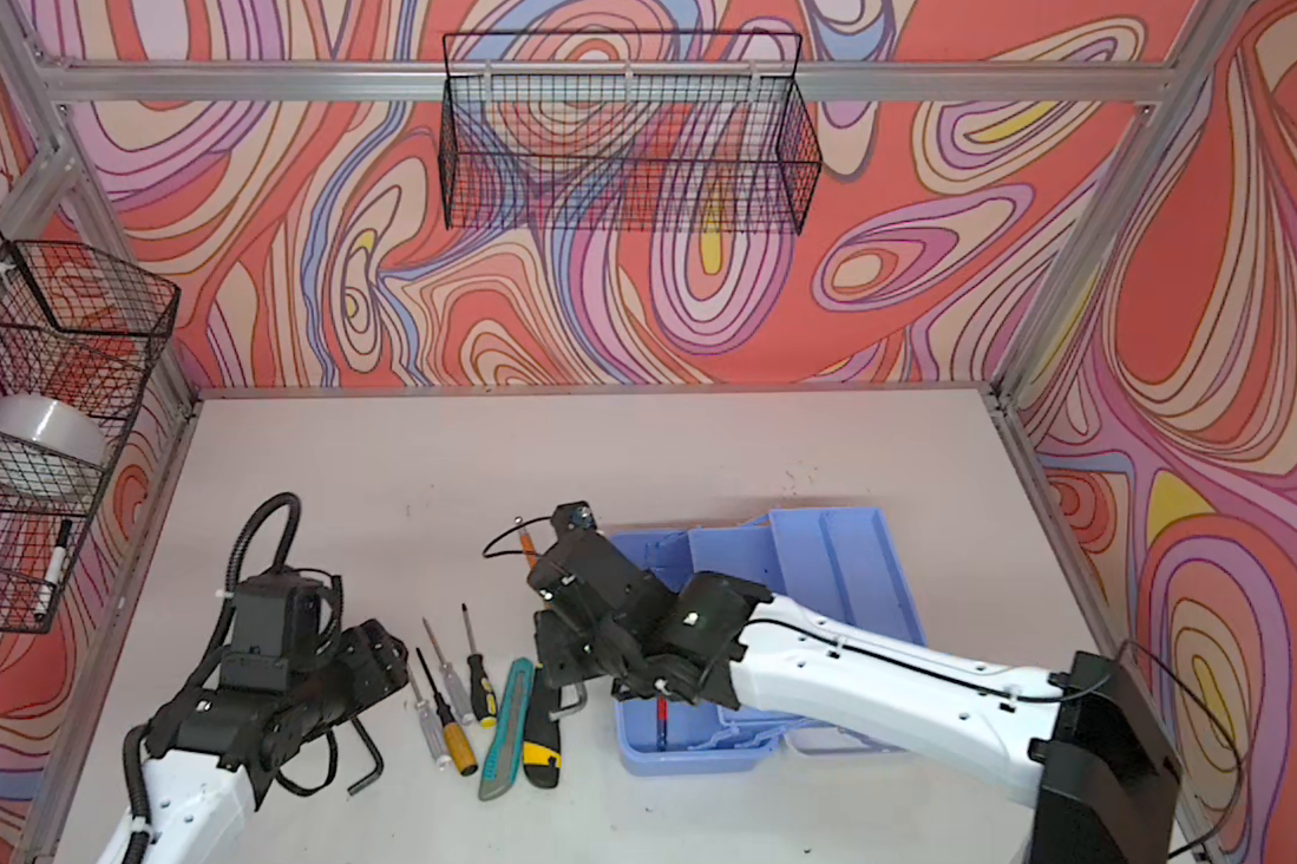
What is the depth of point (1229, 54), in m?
0.88
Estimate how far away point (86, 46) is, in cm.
90.5
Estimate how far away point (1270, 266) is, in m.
0.81
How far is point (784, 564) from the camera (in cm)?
89.6
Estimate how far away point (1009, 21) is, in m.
0.91
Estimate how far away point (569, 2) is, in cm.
89.6
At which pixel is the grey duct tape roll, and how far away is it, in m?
(57, 424), 0.752 m
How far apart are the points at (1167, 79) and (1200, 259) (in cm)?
20.5
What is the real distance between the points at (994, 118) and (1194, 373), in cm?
35.7
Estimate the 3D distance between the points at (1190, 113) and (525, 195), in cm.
73.2
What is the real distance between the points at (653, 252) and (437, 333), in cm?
31.7
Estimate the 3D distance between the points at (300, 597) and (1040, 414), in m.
1.07
